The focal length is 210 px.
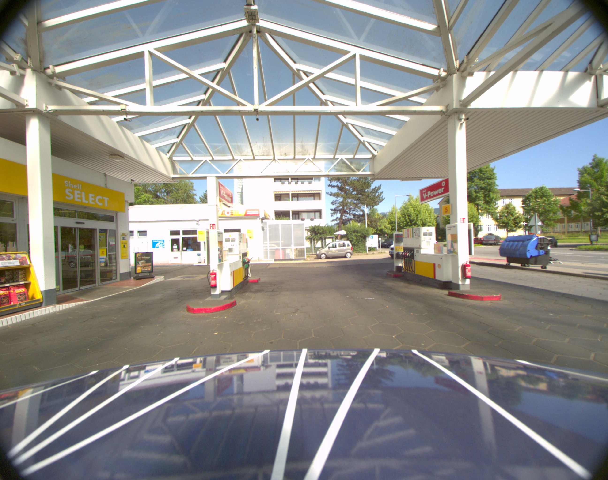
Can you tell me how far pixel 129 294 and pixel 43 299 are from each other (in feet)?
8.08

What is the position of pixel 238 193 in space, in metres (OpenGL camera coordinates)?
(-10.71, 7.84, -34.35)

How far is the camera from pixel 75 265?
714cm

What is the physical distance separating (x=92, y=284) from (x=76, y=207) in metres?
3.59

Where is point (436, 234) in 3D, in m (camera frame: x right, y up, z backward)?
(4.44, 0.28, -7.25)

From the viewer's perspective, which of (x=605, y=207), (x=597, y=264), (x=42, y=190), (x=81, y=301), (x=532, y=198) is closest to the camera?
(x=42, y=190)

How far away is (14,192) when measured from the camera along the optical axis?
5332mm

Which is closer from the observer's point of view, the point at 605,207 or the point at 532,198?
the point at 605,207

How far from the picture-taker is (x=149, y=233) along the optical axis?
17263mm

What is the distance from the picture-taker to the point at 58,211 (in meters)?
6.65

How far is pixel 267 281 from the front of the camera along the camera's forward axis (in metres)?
9.70

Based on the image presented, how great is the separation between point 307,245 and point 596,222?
3124 cm

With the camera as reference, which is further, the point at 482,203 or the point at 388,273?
the point at 482,203

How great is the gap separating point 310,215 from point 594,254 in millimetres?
30097

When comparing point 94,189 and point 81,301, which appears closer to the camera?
point 81,301

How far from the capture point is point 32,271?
5.25 metres

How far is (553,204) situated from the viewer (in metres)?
47.9

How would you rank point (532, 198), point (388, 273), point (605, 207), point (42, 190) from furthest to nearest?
point (532, 198)
point (605, 207)
point (388, 273)
point (42, 190)

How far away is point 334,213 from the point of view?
30.2 m

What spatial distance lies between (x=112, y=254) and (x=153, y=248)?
9856 mm

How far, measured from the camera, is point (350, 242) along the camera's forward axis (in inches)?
900

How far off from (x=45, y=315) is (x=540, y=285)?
1402 centimetres

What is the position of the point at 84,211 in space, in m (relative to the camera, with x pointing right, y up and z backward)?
(-7.56, 1.05, -7.32)
